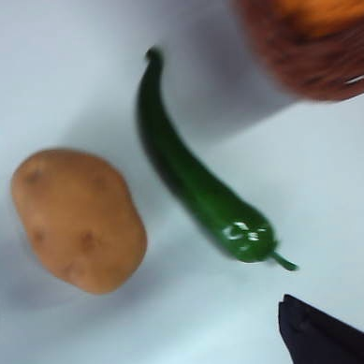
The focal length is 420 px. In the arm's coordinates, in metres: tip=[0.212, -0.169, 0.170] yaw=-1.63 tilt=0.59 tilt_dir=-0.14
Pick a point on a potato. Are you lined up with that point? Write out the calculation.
Potato: pixel (80, 220)
Where the gripper would land: (128, 318)
Gap right in the picture: about -0.026 m
Gap up in the picture: about 0.048 m
Picture right, in the arm's axes = (cos(yaw), sin(yaw)) = (cos(-1.63), sin(-1.63)) = (-0.059, -0.998)
Picture up, in the arm's axes = (-sin(yaw), cos(yaw)) = (0.998, -0.059)
Move = gap right * picture right + gap up * picture up = -0.026 * (-0.059, -0.998) + 0.048 * (0.998, -0.059) = (0.049, 0.023) m
New position = tip + move = (0.212, -0.169) + (0.049, 0.023) = (0.261, -0.146) m
Length of the move = sqrt(0.049^2 + 0.023^2) = 0.054 m
Lined up (within 0.02 m)? 0.054 >= 0.02, so no
